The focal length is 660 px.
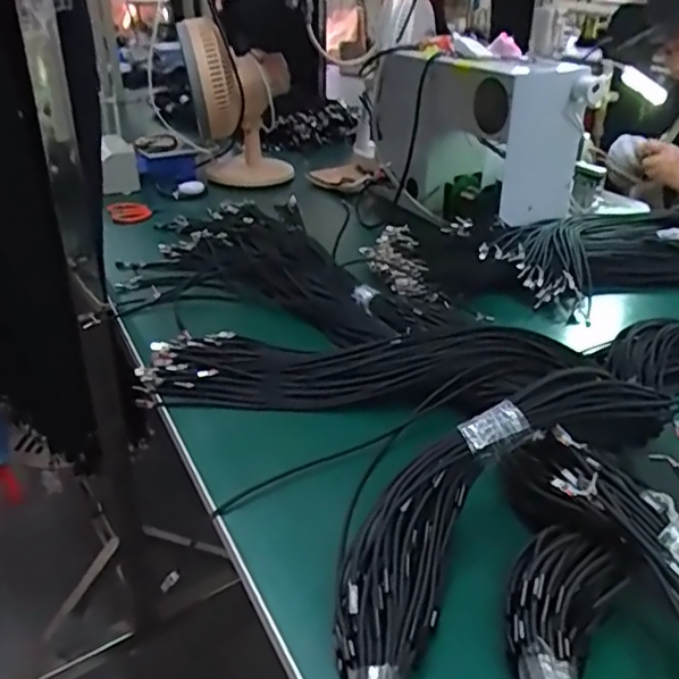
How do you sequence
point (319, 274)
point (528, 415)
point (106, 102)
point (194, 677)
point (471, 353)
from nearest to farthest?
point (528, 415) < point (471, 353) < point (319, 274) < point (194, 677) < point (106, 102)

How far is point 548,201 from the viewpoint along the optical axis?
1.12 metres

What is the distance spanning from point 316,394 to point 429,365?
0.13m

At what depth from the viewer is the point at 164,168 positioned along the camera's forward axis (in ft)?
4.84

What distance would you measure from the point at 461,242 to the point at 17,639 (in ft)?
4.57

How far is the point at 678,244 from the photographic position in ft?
3.52

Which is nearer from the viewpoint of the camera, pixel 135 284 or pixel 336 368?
pixel 336 368

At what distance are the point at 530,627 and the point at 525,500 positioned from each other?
15.9 cm

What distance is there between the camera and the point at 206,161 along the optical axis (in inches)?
59.66

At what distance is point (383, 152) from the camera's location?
131.1 cm

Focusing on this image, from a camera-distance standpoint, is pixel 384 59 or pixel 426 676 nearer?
pixel 426 676

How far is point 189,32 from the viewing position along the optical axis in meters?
1.26

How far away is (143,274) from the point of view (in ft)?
3.49

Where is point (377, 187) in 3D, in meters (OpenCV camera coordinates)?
(0.077, -0.307, 1.338)

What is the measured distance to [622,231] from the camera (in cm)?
110.8

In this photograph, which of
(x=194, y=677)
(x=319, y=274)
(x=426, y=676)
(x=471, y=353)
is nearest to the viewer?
(x=426, y=676)

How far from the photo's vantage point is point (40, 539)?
1.59 meters

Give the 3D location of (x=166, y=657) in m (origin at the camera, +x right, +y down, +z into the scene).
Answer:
(-0.321, 0.591, 1.225)

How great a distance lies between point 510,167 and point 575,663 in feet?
2.63

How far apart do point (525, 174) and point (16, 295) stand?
0.96m

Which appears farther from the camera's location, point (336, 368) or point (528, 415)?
point (336, 368)

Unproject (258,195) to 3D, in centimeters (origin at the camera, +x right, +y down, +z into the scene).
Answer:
(-17.6, -31.2, 143.3)

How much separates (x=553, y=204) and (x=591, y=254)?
15.9cm
